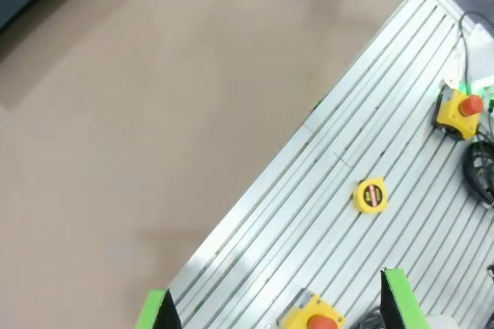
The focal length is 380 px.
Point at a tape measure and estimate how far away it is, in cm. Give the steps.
Location: (368, 196)
Edge pixels: (366, 179), (373, 213)
Apparent span = √((373 − 366)² + (213 − 179)²) = 35 px
Real span ≈ 5.9 cm
Depth = focal length × real span ÷ apparent span = 380 × 5.9 ÷ 35 = 64.1 cm
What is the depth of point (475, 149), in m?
0.712
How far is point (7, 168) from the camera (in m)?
0.385
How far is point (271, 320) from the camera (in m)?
0.588
